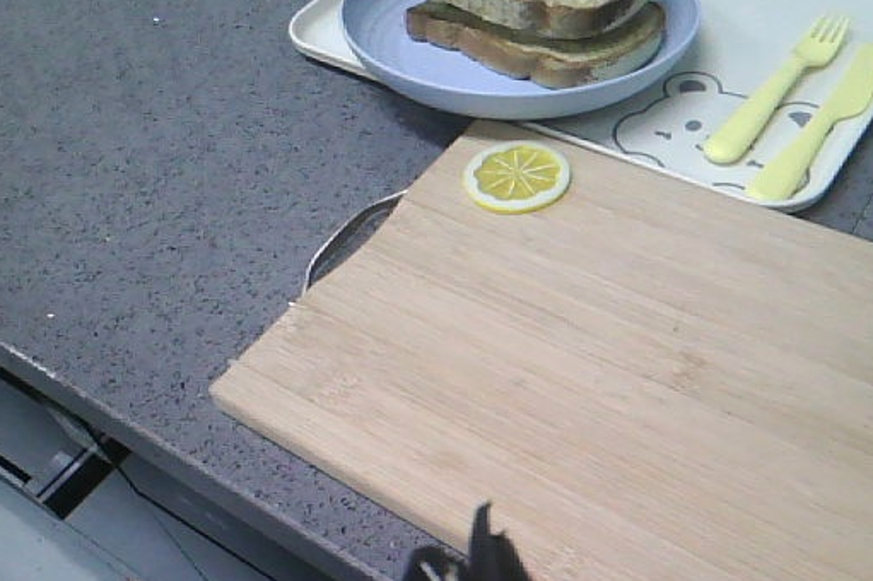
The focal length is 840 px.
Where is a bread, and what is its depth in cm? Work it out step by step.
Location: (554, 64)
Edges: (437, 44), (658, 46)
Span in pixels = sqrt((658 - 437)^2 + (46 - 44)^2) = 221 px
Real span ≈ 13.7 cm
Depth = focal length * real span / span in pixels = 840 * 13.7 / 221 = 52.1 cm
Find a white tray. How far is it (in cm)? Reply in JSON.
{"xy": [752, 26], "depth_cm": 55.6}
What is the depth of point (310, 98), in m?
0.558
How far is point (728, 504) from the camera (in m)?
0.336
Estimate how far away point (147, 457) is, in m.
0.421
